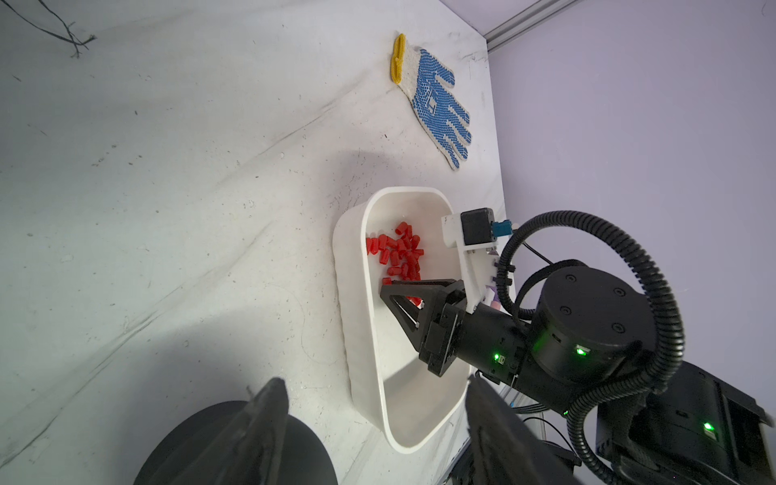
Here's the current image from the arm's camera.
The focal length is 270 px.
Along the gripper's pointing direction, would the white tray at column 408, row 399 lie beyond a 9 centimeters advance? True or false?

True

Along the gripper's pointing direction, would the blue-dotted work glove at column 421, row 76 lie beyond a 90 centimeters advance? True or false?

False

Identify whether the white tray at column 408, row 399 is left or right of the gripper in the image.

Right

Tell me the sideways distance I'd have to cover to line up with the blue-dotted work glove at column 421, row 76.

Right 6.2 centimeters

